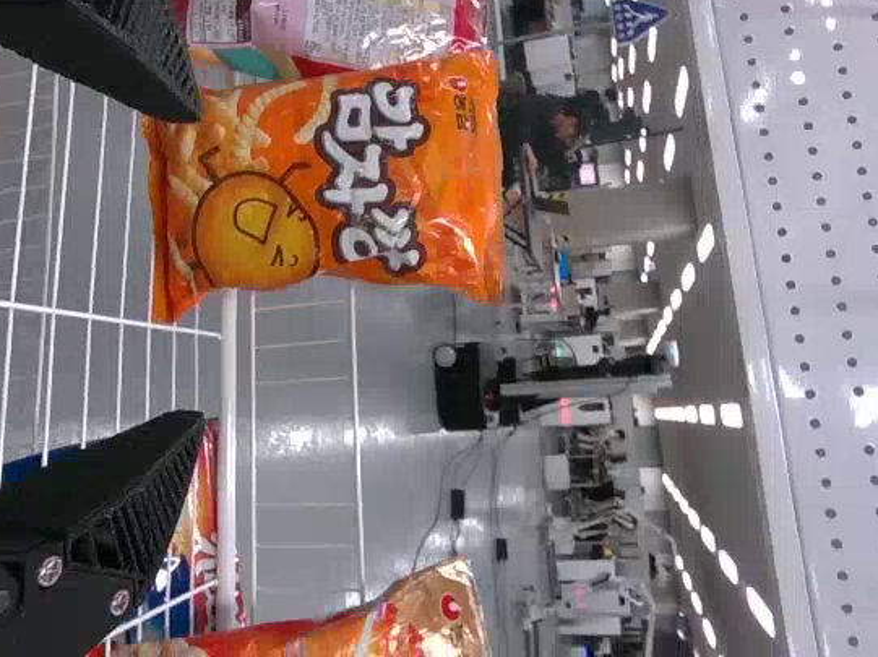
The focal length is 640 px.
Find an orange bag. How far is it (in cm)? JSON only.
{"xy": [361, 174], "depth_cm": 38.8}
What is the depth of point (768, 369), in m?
0.364
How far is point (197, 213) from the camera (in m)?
0.380
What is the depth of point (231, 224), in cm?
37.9
